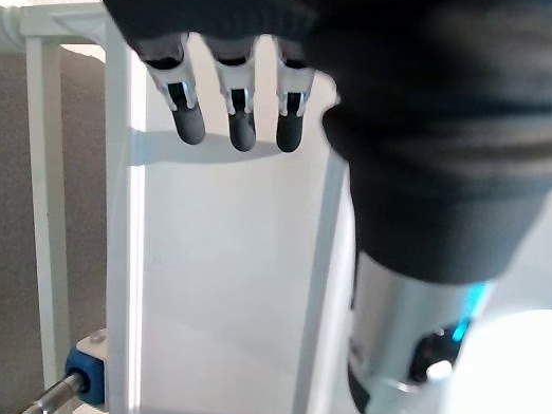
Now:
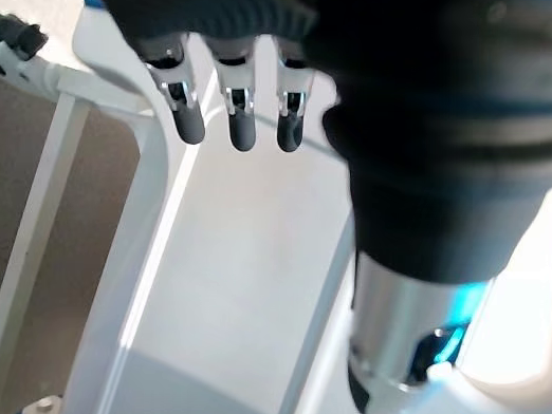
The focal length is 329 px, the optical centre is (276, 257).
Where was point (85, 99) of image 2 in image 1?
[50, 37]
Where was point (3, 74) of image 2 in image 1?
out of view
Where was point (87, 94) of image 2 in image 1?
[50, 31]
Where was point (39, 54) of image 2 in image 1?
out of view
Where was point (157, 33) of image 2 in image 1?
on the gripper
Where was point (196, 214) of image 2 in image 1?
hidden
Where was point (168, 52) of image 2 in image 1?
on the gripper
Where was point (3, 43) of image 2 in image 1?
out of view
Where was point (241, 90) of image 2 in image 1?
on the gripper
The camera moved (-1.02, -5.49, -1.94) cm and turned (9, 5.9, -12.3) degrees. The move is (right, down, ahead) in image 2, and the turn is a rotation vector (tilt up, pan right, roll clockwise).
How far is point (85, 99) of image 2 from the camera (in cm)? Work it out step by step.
Same point in image 1: (50, 37)
Lens distortion: small
Without the rotation = (50, 37) rotated by (-9, -5.9, 12.3) degrees = (70, 50)
Shift in y = 50 - 99 = -49 px
Pixels from centre = 50 - 257 = -207 px
Depth = (focal length * move down - pixels from centre * move ahead) / shift = (329 * (-5.49) - (-207) * (-1.94)) / (-49) = (-1806.21 - 401.58) / (-49) = -2207.79 / (-49) = 45.1 cm
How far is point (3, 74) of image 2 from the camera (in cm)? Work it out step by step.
Same point in image 1: out of view, so can't triangulate
Estimated depth: about 44.3 cm
